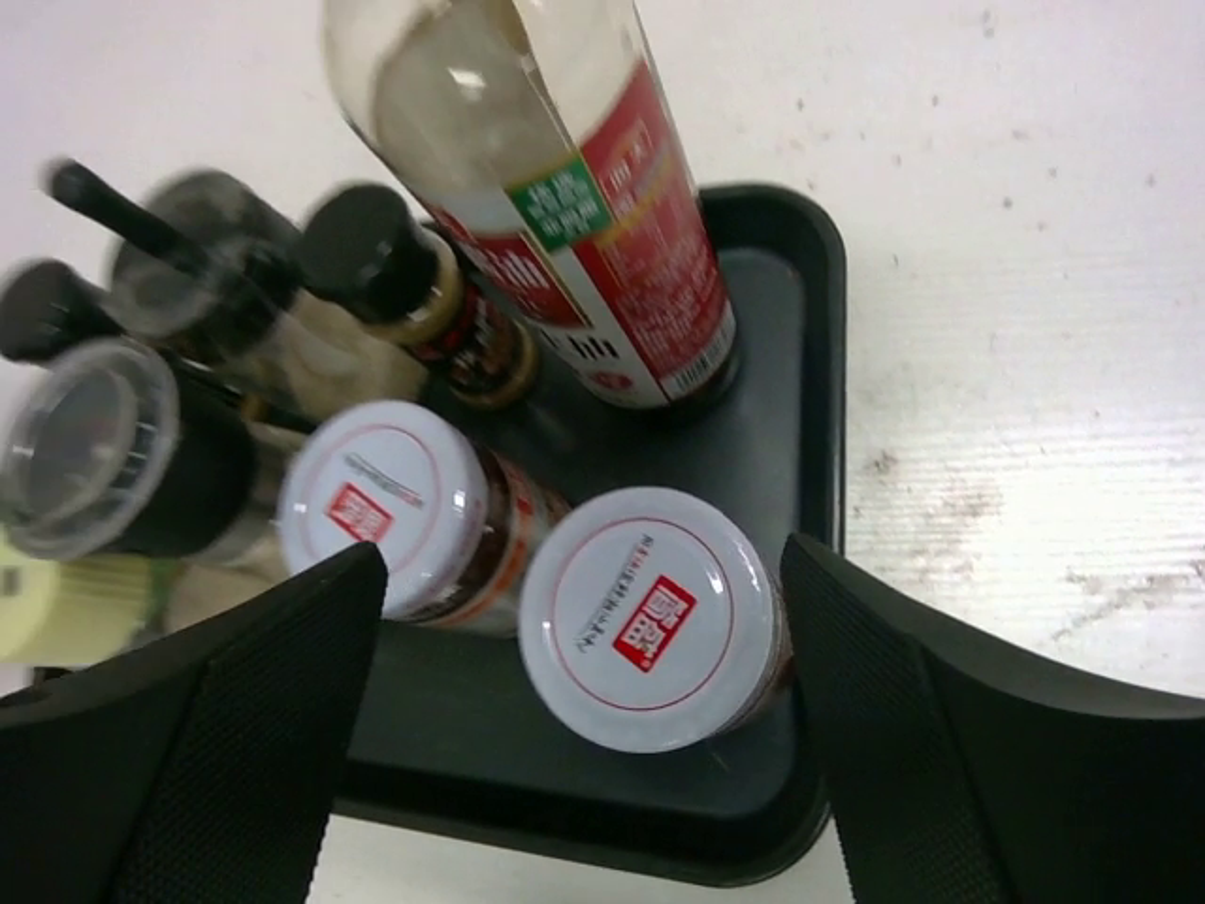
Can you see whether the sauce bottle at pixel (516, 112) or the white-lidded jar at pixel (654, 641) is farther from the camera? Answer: The white-lidded jar.
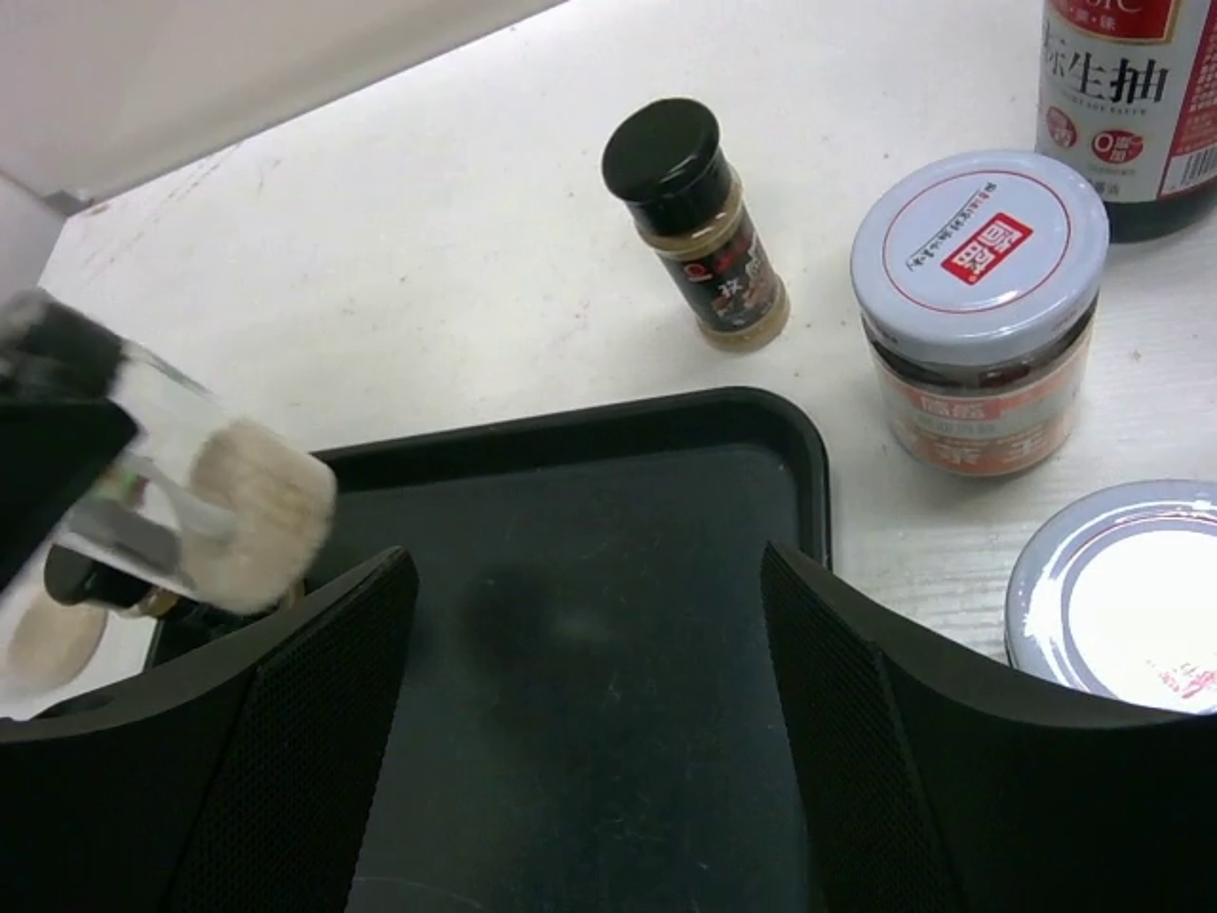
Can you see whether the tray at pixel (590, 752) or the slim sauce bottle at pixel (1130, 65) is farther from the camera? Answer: The tray.
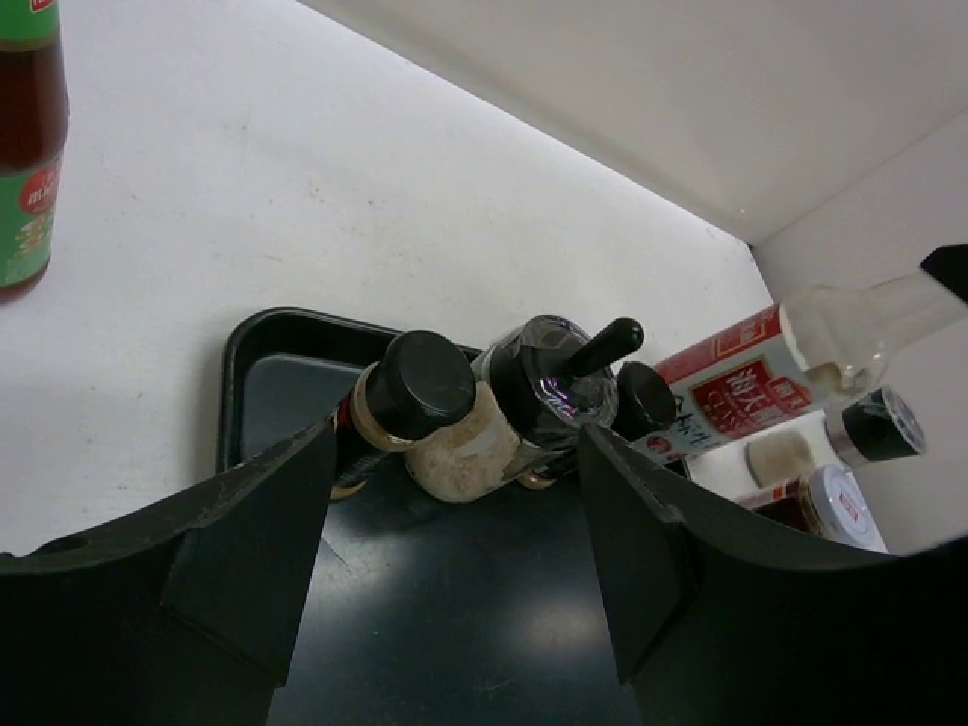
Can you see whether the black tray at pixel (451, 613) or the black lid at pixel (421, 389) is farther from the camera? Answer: The black tray.
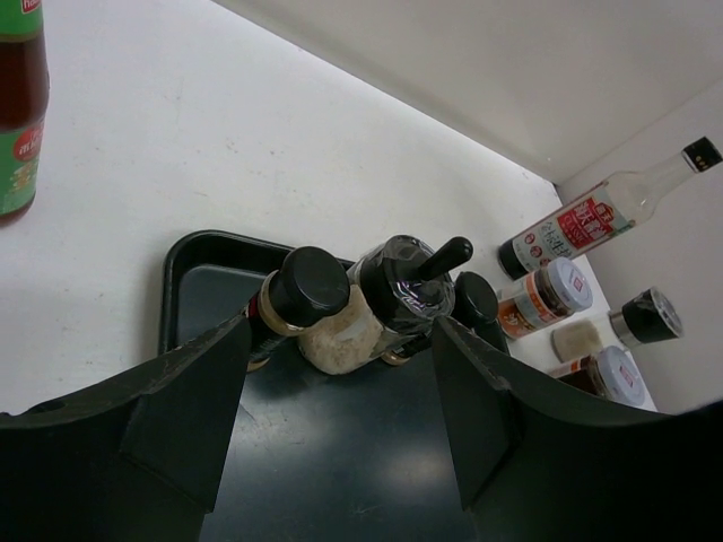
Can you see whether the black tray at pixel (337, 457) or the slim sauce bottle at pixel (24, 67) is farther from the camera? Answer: The black tray.
